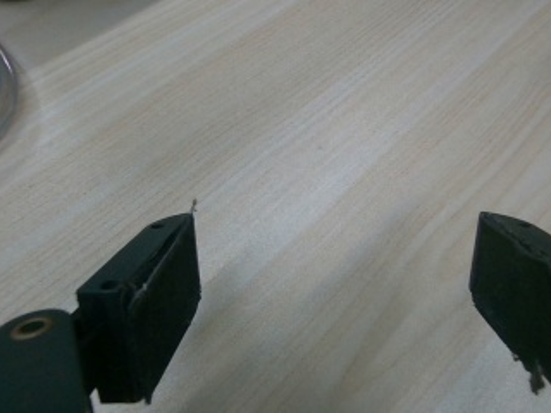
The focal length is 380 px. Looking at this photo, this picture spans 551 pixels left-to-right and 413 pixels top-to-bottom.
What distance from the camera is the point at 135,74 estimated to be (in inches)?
6.05

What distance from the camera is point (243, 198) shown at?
0.13m

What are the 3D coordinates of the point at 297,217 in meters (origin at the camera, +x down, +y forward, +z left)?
(0.004, 0.130, -0.008)

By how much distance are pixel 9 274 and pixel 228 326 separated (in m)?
0.07

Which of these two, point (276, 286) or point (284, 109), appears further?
point (284, 109)

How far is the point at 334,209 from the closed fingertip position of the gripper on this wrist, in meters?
0.02

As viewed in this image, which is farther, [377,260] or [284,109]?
[284,109]

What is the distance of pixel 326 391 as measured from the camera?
109mm

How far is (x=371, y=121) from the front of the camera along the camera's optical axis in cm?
14.7

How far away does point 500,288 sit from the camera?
79mm

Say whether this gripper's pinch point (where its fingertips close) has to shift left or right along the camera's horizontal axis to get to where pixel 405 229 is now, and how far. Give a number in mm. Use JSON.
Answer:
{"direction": "right", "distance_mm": 27}

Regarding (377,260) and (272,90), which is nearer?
(377,260)

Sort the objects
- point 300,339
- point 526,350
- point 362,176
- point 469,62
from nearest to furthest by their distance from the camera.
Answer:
point 526,350, point 300,339, point 362,176, point 469,62

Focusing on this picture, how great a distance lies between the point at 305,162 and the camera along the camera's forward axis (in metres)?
0.14

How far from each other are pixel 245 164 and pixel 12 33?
4.43 inches

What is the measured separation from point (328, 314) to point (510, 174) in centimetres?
9.0

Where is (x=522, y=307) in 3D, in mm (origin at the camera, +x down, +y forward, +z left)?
(21, 72, -50)

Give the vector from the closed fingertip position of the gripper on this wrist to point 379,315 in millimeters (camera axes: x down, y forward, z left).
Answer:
(28, 5, -14)

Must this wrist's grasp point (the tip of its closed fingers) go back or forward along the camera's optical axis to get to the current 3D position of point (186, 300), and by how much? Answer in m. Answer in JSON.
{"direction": "back", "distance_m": 0.025}

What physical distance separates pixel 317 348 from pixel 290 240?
1.41 inches

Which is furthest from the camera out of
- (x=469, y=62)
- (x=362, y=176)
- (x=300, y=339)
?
(x=469, y=62)

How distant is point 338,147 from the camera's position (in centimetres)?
14.2

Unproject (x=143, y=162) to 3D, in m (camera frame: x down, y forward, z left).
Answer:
(-0.016, 0.138, 0.047)

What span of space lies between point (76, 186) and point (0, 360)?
0.289 ft

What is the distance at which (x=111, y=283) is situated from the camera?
6.7cm

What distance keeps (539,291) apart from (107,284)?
0.08 meters

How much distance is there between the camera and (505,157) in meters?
0.14
